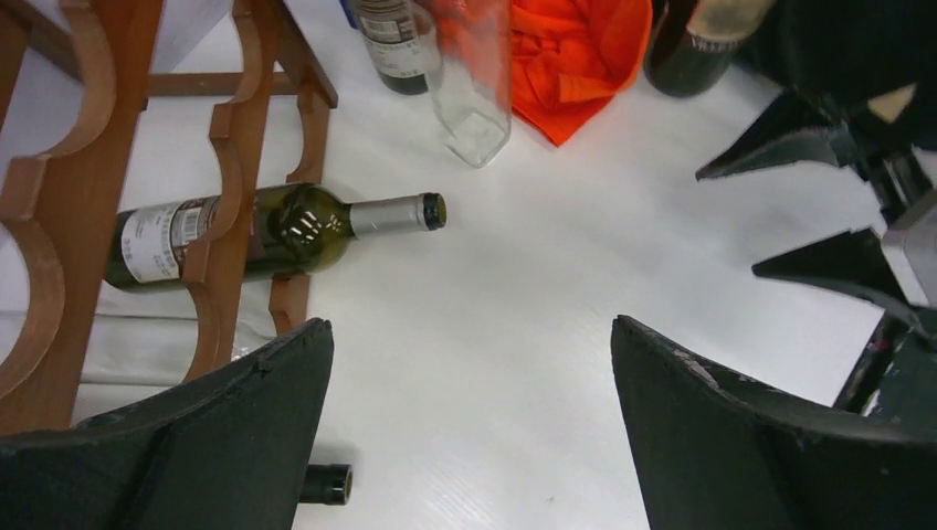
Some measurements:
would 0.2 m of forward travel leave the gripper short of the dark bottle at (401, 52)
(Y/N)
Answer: Y
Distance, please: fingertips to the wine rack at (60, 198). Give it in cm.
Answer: ~17.5 cm
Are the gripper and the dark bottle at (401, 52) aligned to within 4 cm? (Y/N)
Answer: N
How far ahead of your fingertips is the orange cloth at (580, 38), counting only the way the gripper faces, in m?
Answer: ~0.360 m
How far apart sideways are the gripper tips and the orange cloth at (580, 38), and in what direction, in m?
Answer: Right 0.101 m
